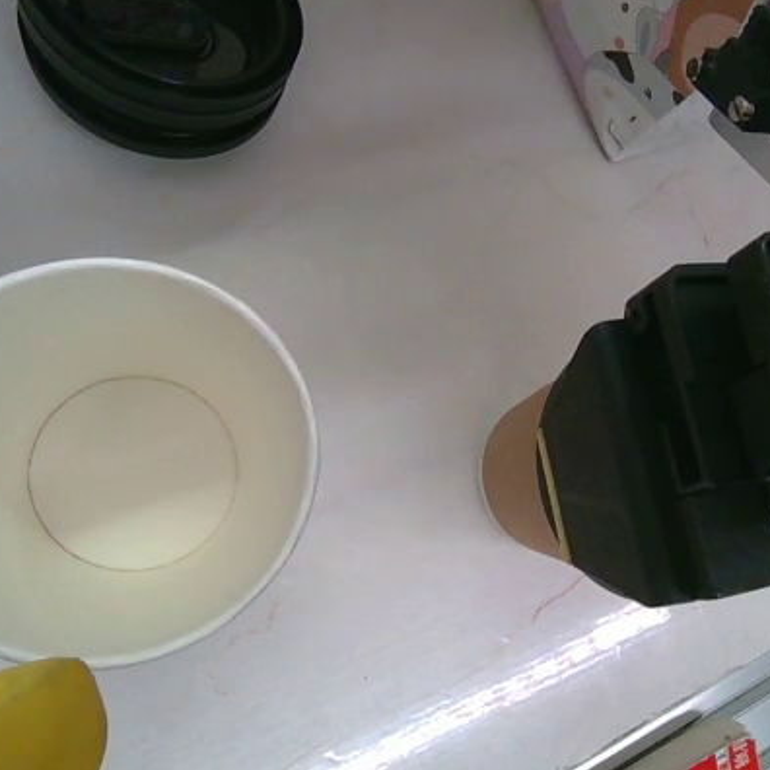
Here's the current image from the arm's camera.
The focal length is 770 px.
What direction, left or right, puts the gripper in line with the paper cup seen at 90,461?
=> left
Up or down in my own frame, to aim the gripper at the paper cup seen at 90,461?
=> down
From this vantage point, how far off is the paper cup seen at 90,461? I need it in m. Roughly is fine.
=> roughly 0.24 m
